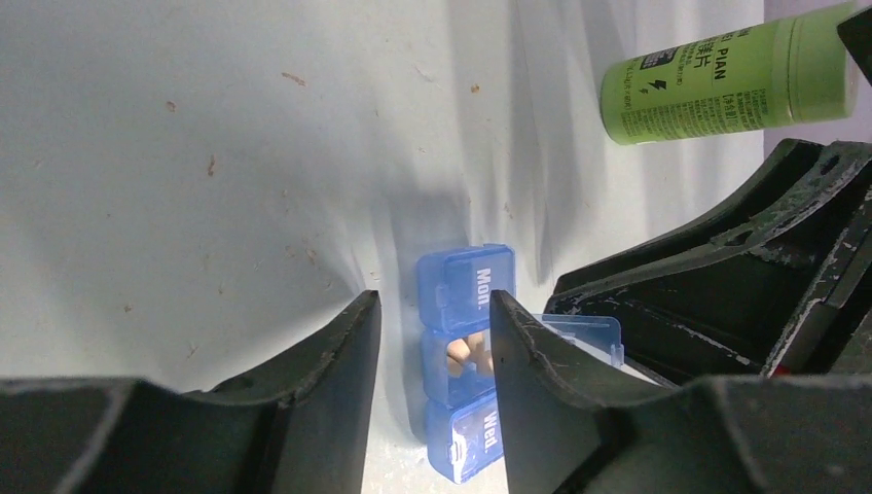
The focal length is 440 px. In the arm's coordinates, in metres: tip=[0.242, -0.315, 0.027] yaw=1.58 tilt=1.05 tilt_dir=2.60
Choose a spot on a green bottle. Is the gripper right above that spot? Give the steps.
Green bottle: pixel (764, 76)
Going straight down, the gripper lands at: (421, 301)
Gap right in the image: about 0.144 m
Gap up in the image: about 0.094 m
Image right, in the arm's axes = (cos(yaw), sin(yaw)) = (cos(1.58), sin(1.58)) = (-0.009, 1.000)
Image up, in the arm's axes = (-sin(yaw), cos(yaw)) = (-1.000, -0.009)
Move = gap right * image right + gap up * image up = 0.144 * (-0.009, 1.000) + 0.094 * (-1.000, -0.009) = (-0.095, 0.143) m
Goal = tip + move = (0.242, -0.315) + (-0.095, 0.143) = (0.147, -0.172) m
Length of the move = sqrt((-0.095)^2 + 0.143^2) = 0.172 m
Lined up (within 0.02 m)? 0.172 >= 0.02, so no
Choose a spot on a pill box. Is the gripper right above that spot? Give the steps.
Pill box: pixel (462, 273)
Going straight down, the gripper lands at: (421, 301)
Gap right in the image: about 0.013 m
Gap up in the image: about 0.010 m
Image right, in the arm's axes = (cos(yaw), sin(yaw)) = (cos(1.58), sin(1.58)) = (-0.009, 1.000)
Image up, in the arm's axes = (-sin(yaw), cos(yaw)) = (-1.000, -0.009)
Move = gap right * image right + gap up * image up = 0.013 * (-0.009, 1.000) + 0.010 * (-1.000, -0.009) = (-0.010, 0.013) m
Goal = tip + move = (0.242, -0.315) + (-0.010, 0.013) = (0.232, -0.302) m
Length of the move = sqrt((-0.010)^2 + 0.013^2) = 0.016 m
Lined up (within 0.02 m)? 0.016 < 0.02, so yes
